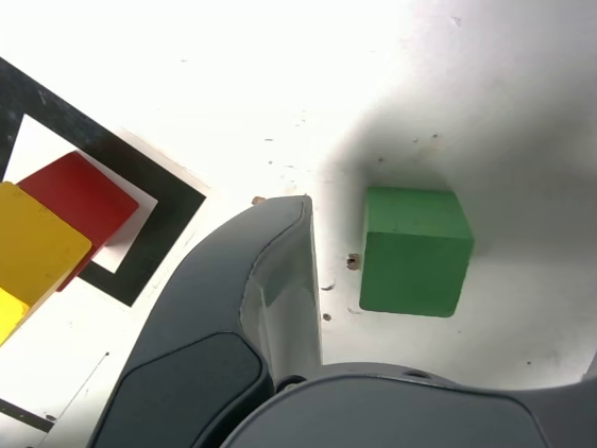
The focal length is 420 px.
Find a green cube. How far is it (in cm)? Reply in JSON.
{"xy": [414, 251], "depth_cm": 15.8}
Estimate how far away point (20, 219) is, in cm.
15.6
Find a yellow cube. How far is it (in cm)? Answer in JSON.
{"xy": [18, 255], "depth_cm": 14.8}
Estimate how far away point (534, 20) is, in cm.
14.6
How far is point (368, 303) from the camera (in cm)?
17.4
